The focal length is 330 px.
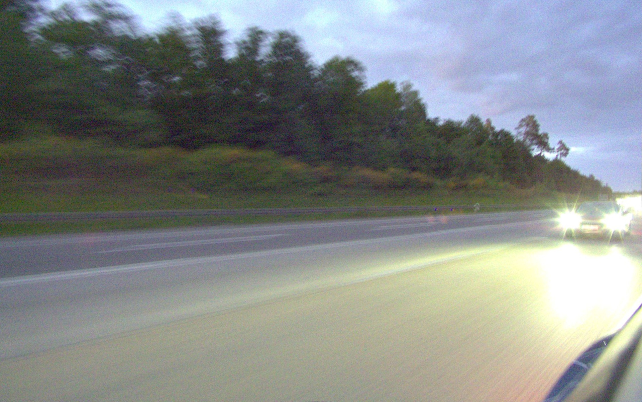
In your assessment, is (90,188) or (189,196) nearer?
(90,188)

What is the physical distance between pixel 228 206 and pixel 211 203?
1177 mm

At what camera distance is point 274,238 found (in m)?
12.7

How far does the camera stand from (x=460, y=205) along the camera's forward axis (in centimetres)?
3899

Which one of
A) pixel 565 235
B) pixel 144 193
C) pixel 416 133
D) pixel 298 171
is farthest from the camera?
pixel 416 133

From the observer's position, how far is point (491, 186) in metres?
56.7

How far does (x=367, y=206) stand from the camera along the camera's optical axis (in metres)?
32.7

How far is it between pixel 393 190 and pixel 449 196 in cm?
1197

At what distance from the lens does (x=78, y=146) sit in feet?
64.9

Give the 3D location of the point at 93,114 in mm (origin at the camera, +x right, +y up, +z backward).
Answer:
(-16432, 5837, -24474)

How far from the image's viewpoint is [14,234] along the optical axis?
1324cm

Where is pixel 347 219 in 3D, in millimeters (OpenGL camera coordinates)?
(2271, -1611, -24482)

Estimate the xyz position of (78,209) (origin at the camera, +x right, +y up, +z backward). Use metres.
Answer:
(-12.99, -0.63, -18.06)

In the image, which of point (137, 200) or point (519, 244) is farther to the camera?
point (137, 200)

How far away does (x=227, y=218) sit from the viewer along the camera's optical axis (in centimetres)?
2050

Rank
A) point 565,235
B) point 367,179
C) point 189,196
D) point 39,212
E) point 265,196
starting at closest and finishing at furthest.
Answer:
1. point 565,235
2. point 39,212
3. point 189,196
4. point 265,196
5. point 367,179

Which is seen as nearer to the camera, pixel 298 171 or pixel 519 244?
pixel 519 244

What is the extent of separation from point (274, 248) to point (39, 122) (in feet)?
73.7

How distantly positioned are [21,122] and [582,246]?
31.2 metres

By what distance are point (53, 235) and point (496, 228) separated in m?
20.5

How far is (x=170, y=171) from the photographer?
895 inches

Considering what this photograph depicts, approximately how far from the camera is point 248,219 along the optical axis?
2055 cm

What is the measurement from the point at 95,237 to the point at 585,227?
63.5ft
